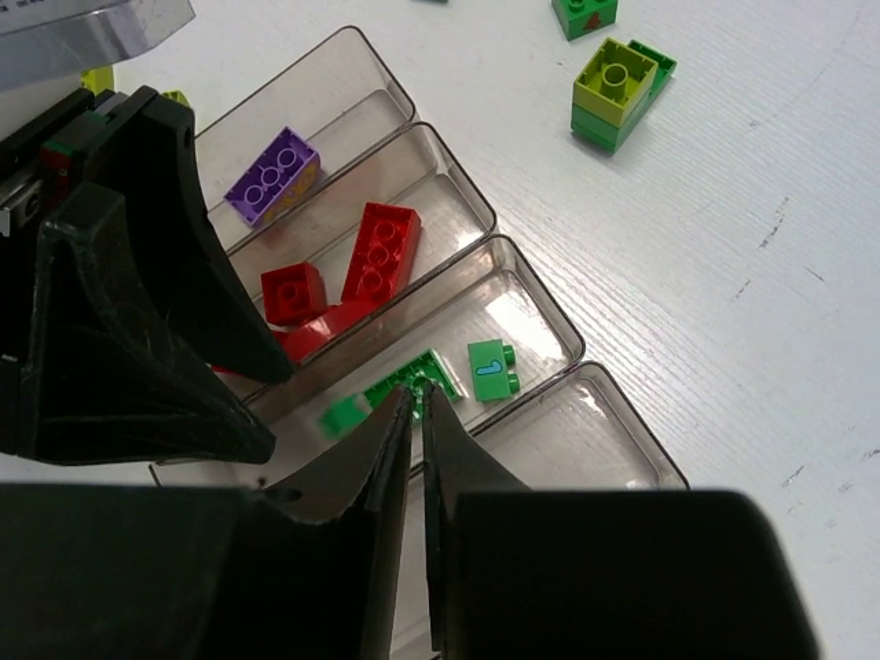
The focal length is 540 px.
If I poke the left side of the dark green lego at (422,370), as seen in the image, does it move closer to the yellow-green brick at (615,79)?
yes

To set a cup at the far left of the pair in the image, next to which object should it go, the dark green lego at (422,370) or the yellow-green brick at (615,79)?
the dark green lego

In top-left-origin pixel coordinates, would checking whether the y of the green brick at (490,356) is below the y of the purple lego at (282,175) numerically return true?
no

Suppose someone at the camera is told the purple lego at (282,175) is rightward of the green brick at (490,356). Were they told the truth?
no

